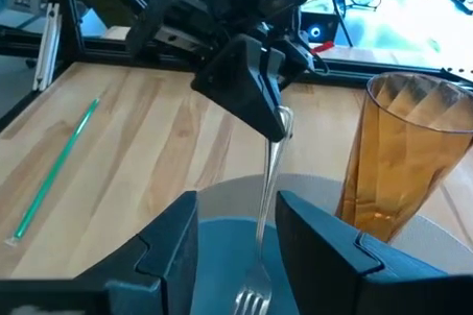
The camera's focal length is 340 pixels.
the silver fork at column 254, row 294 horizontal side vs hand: right
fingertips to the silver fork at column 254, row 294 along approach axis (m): 0.123
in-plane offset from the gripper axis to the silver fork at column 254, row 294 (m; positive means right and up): 0.024, -0.151
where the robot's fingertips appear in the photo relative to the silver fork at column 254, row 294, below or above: above
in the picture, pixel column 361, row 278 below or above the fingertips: below
